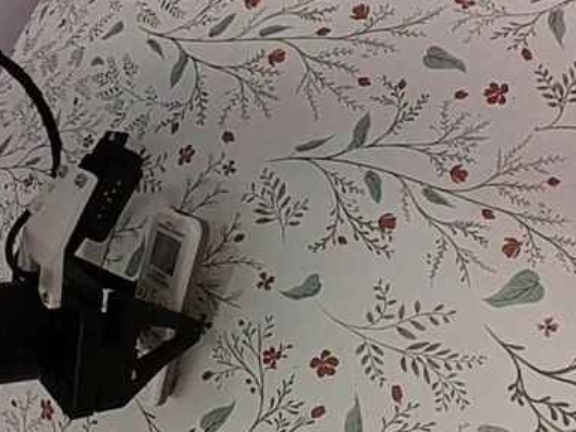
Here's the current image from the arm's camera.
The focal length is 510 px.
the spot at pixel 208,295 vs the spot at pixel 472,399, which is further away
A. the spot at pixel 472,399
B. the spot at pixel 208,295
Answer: B
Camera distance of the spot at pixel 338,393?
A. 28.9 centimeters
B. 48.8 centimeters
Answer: A
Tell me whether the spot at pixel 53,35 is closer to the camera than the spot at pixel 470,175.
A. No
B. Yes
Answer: A
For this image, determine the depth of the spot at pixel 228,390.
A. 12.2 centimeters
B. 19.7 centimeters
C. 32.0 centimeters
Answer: C
